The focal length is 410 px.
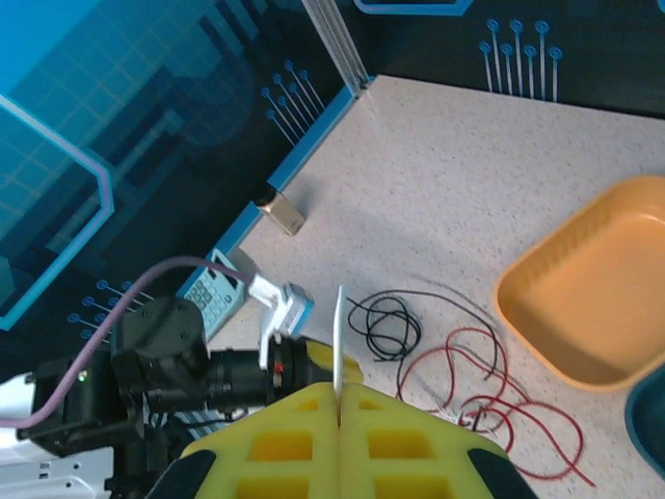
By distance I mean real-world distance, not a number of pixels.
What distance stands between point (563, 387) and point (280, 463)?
480mm

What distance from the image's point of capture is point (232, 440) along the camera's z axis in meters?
0.067

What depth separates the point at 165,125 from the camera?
2.223ft

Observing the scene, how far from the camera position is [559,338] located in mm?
468

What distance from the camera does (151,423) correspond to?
20.44 inches

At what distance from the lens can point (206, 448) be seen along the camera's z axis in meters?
0.064

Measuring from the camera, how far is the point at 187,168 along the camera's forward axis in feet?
2.414

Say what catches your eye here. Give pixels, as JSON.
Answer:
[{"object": "thin white cable", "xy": [338, 327]}]

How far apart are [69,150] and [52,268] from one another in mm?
192

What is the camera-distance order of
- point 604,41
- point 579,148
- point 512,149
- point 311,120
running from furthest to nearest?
point 311,120 → point 512,149 → point 579,148 → point 604,41

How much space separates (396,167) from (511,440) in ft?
1.495

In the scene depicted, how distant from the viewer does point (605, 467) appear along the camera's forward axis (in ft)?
1.304

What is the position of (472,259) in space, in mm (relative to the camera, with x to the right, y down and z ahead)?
(193, 8, 568)

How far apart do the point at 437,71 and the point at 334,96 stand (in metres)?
0.250

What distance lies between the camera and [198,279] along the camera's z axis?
0.767 meters

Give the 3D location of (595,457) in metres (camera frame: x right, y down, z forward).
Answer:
(0.263, 0.205, 0.404)

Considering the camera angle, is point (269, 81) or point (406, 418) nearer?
point (406, 418)

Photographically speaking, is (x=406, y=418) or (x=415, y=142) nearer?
(x=406, y=418)
